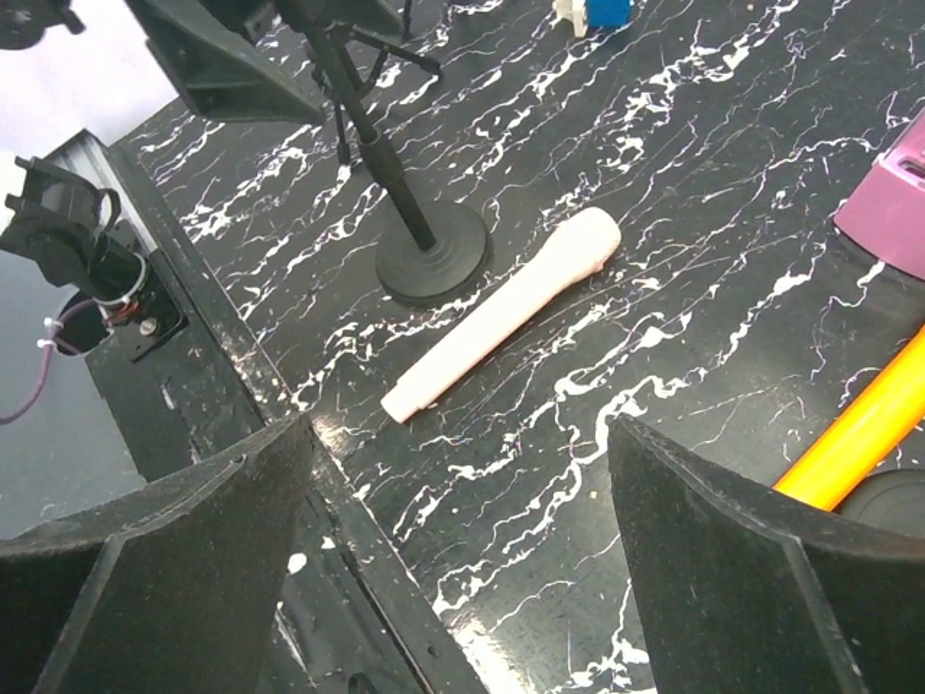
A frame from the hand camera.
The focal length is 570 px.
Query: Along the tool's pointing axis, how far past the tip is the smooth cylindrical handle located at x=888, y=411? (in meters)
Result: 0.114 m
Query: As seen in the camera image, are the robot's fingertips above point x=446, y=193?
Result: No
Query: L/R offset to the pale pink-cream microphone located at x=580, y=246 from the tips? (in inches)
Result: Right 3.6 in
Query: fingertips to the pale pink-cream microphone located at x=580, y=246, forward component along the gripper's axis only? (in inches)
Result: 10.6 in
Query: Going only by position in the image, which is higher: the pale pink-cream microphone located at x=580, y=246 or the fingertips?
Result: The pale pink-cream microphone located at x=580, y=246
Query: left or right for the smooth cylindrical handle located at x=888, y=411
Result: Right
